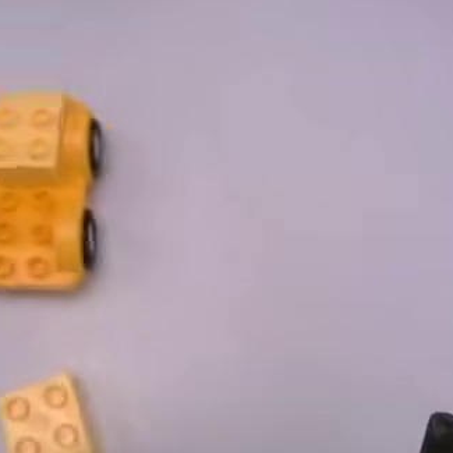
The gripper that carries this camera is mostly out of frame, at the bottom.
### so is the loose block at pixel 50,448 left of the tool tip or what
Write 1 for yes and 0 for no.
1

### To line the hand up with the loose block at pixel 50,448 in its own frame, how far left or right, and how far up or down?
left 4.1cm, then down 9.4cm

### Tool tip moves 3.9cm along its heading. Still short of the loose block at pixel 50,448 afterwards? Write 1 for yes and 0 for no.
1

